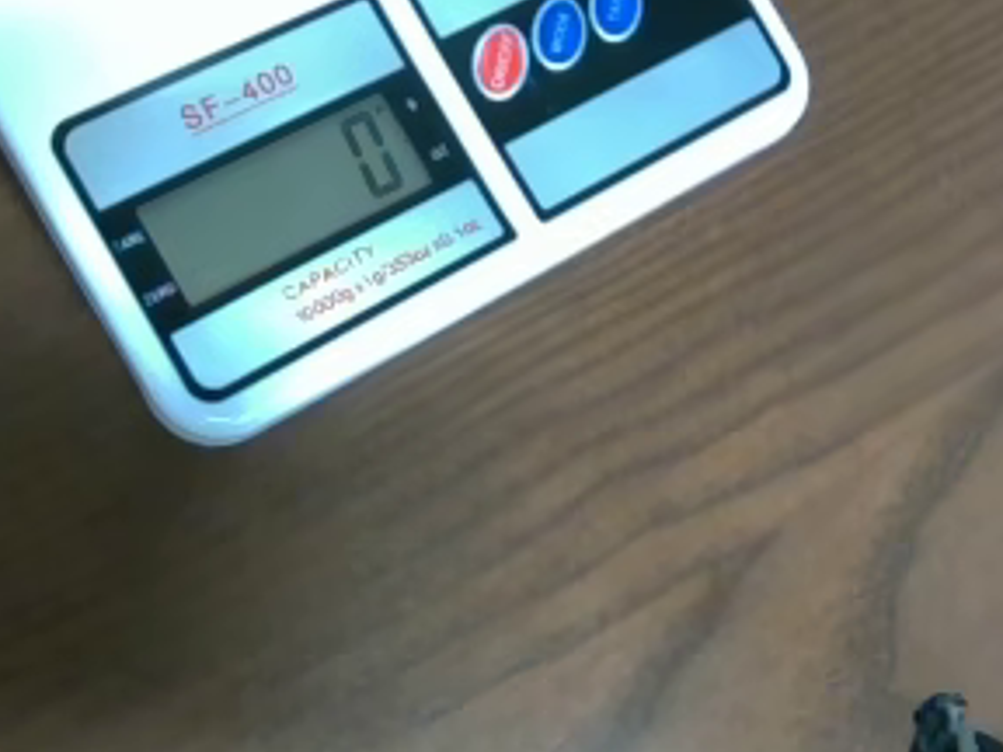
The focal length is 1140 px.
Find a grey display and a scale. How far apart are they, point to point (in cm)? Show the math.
Grey display: pixel (339, 168), depth: about 20.5 cm
Scale: pixel (346, 8), depth: about 21.1 cm
Gap in the image plane: about 3.1 cm
Depth gap = 21.1 - 20.5 = 0.6 cm
Total distance = sqrt(gap in the image plane^2 + depth gap^2) = sqrt(3.1^2 + 0.6^2) = 3.2 cm
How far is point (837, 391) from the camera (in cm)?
23.0
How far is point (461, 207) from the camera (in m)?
0.210
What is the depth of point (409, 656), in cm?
20.1
